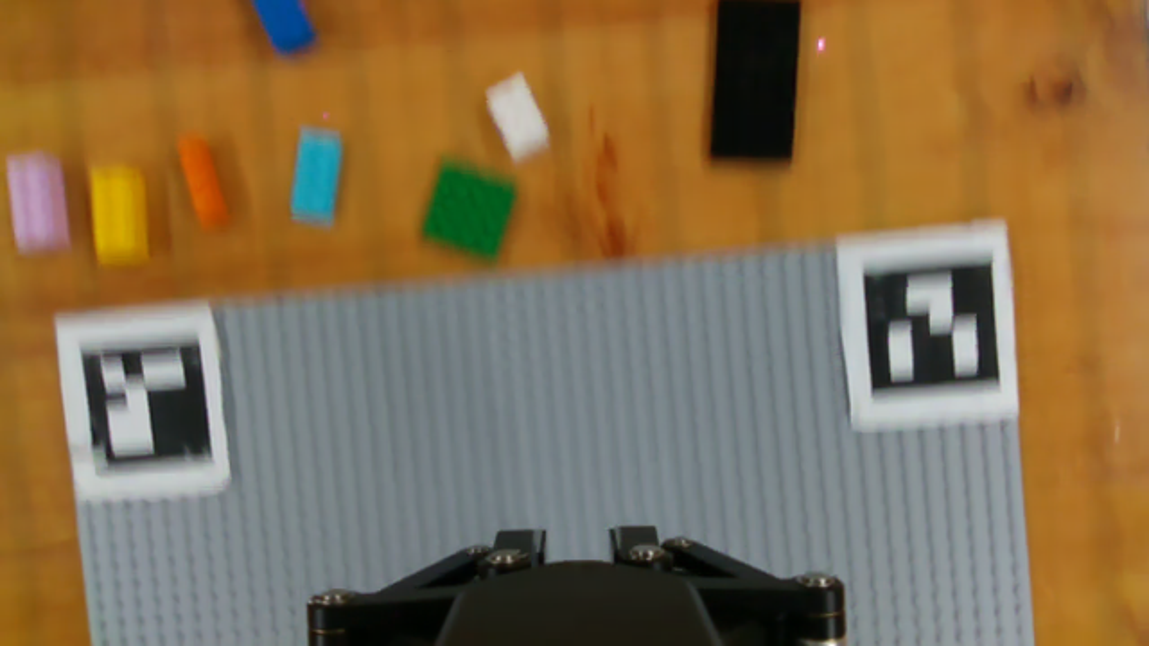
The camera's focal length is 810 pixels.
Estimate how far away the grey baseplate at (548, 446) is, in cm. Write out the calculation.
Actual size ≈ 31.4 cm
Edges: (232, 446), (1018, 446)
Apparent size = 1018 − 232 = 786 px
Depth = focal length × actual size / apparent size = 810 × 31.4 / 786 = 32.4 cm
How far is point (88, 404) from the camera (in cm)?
33.2
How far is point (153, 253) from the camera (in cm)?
33.2
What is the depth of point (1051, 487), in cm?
32.1
